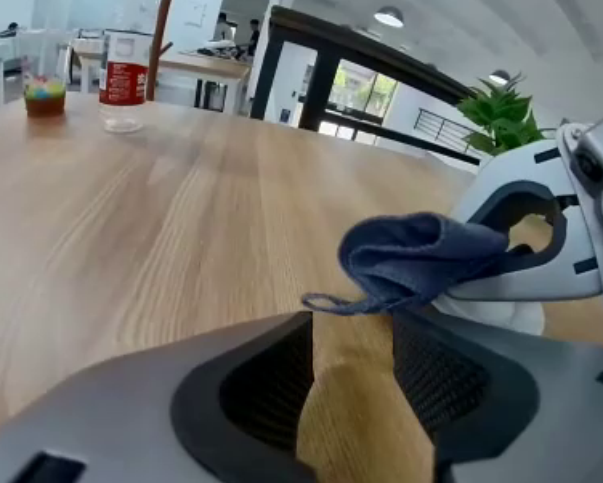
Operator: Please give distance of the spot at pixel (368, 196) from the cloth at (417, 247). (Unit: centimeters) Digits only.
Robot: 20.0
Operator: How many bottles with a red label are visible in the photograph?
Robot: There is one bottle with a red label.
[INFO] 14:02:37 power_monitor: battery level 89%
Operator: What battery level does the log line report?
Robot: The log line reports a battery level of 89%.
Operator: From the camera, how far is the spot at pixel (409, 271) (centimeters)? Digits only.
Robot: 11.8
Operator: Would you say the cloth at (417, 247) or the spot at pixel (533, 90) is farther from the camera?
Robot: spot at pixel (533, 90)
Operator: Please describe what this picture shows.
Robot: The picture shows a dark blue cloth held by a white and black gripper above a table, with another gripper's jaws in the foreground and a bottle, a small colourful item and a green plant further back.
Operator: distance from camera to the spot at pixel (326, 145) (centimeters)? Digits only.
Robot: 44.4
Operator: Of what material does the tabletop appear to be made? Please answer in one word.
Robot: Wood
